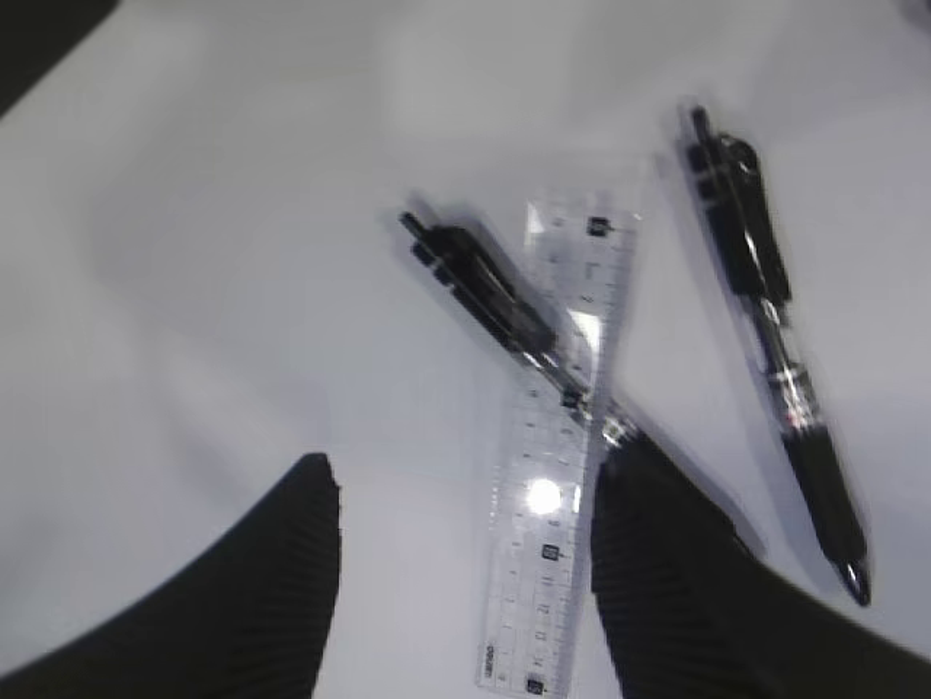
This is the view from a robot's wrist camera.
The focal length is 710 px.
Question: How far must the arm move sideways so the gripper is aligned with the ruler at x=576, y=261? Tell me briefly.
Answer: 3.2 cm right or so.

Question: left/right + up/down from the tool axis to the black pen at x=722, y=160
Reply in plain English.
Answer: Needs 6.9 cm right and 3.5 cm up to point at the black pen at x=722, y=160.

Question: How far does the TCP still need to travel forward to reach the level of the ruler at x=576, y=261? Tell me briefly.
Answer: Something like 8.0 cm.

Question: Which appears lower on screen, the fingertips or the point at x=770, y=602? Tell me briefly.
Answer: The point at x=770, y=602 is lower in the frame.

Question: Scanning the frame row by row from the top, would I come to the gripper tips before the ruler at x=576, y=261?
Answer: No.

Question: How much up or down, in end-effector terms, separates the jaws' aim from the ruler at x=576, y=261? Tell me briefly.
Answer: 0.9 cm up in the wrist view.

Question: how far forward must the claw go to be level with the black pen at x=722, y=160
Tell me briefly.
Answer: 8.4 cm in the pointing direction.

